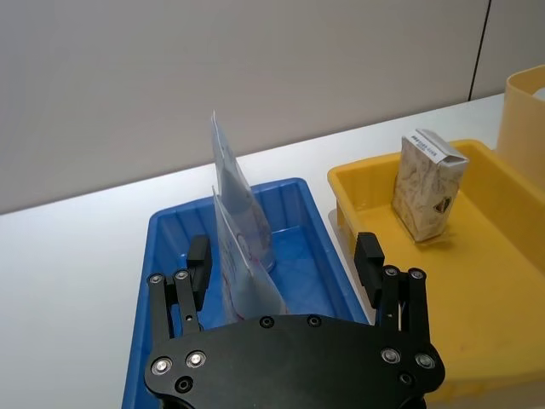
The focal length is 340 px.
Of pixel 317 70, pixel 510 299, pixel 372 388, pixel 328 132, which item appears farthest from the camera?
pixel 328 132

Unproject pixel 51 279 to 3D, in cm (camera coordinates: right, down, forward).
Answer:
(-27.8, 9.3, 41.9)

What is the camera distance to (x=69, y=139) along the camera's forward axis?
1.543 ft

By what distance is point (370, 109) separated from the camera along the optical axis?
0.584 metres

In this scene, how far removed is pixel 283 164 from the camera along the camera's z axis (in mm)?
551

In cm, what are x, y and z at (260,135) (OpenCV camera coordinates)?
(-1.9, -11.5, 55.4)

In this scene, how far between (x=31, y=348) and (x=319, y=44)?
0.523 metres

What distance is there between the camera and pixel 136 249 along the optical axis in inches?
17.55

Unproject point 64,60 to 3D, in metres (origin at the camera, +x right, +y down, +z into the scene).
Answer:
(-0.256, -0.179, 0.409)

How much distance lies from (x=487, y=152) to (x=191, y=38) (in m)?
0.386

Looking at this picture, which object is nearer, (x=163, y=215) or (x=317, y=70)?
(x=163, y=215)

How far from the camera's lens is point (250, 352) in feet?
0.373

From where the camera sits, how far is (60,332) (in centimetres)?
36.1

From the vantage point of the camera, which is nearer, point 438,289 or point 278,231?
point 438,289

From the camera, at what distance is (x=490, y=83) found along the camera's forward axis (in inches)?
24.47

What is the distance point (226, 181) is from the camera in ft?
0.895

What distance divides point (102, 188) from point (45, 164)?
8.4 cm

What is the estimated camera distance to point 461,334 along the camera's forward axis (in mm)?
299

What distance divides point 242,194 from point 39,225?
386mm

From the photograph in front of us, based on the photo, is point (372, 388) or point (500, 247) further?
point (500, 247)

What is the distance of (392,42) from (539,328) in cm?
42.9

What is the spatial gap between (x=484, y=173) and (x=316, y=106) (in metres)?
0.273

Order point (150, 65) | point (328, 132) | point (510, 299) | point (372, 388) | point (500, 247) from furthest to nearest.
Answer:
1. point (328, 132)
2. point (150, 65)
3. point (500, 247)
4. point (510, 299)
5. point (372, 388)
